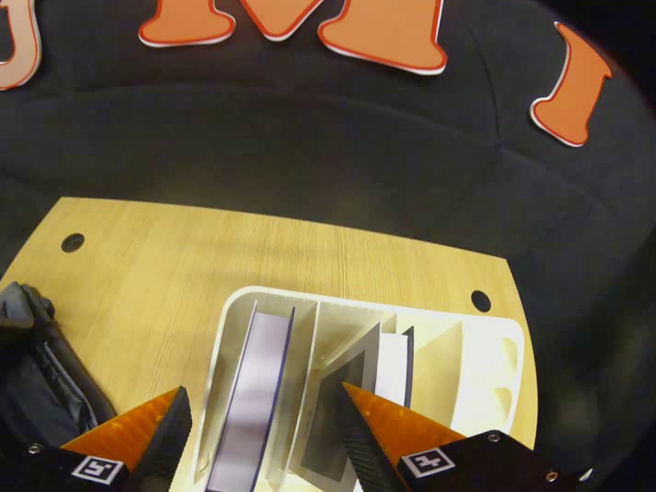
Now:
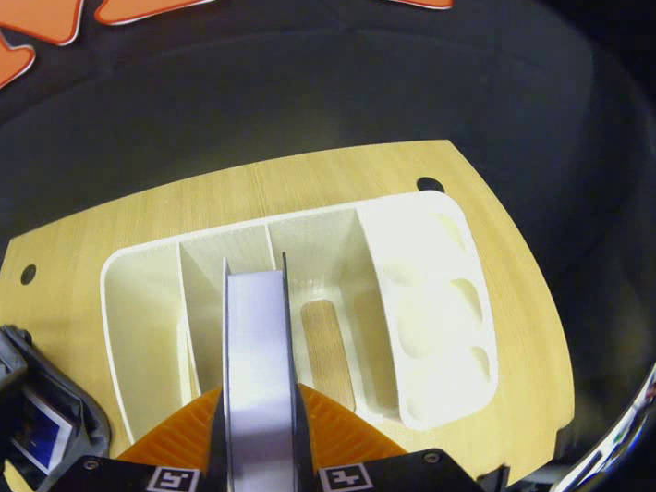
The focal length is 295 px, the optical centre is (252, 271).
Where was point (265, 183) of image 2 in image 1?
[348, 249]
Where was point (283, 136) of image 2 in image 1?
[384, 214]
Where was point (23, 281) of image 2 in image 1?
[64, 247]
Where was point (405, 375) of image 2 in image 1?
hidden
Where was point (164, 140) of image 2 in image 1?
[287, 177]
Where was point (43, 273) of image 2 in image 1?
[91, 249]
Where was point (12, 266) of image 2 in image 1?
[55, 226]
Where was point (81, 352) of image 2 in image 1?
[107, 349]
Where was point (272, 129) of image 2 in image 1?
[380, 206]
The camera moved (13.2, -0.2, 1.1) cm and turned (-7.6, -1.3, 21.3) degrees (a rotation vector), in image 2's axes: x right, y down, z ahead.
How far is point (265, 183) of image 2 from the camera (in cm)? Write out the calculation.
Match in image 1: (348, 249)
Lens distortion: too large to triangulate
Estimated depth ≈ 52.0 cm
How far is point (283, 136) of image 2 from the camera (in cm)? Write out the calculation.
Match in image 1: (384, 214)
Lens distortion: too large to triangulate
Estimated depth ≈ 45.9 cm
